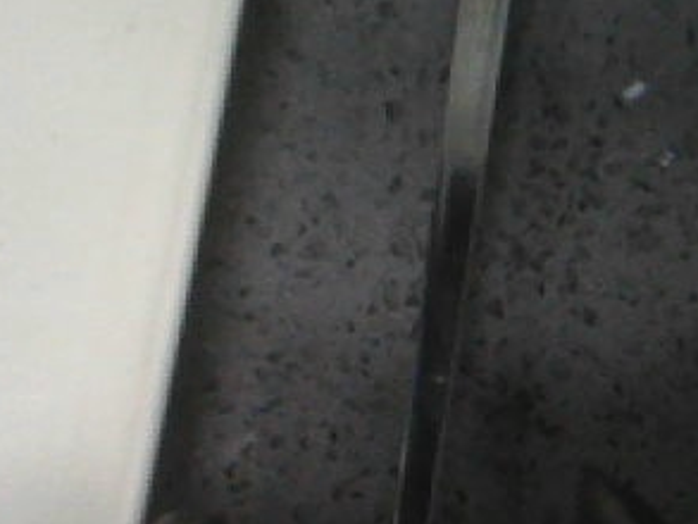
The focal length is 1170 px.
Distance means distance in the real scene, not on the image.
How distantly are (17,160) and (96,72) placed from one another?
1.7 cm

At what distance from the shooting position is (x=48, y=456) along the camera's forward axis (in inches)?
6.80

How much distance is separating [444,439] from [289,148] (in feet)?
0.162

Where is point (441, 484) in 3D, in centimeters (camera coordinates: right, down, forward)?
(1.4, 3.3, 17.4)

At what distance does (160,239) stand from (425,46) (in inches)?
1.94

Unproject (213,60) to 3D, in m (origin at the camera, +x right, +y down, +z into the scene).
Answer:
(-0.020, -0.029, 0.170)

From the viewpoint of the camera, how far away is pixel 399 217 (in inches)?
6.95

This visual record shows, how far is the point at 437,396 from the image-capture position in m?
0.173

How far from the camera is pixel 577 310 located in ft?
0.577

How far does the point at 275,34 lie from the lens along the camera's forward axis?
0.178 metres

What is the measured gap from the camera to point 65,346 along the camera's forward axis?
174 millimetres

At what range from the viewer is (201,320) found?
0.575 feet

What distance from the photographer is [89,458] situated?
6.79 inches

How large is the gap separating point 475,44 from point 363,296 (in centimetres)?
4.2

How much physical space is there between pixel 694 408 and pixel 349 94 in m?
0.070

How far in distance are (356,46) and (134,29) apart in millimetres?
33

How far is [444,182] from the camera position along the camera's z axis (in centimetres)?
17.6

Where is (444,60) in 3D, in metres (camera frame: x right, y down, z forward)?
(0.015, -0.031, 0.178)
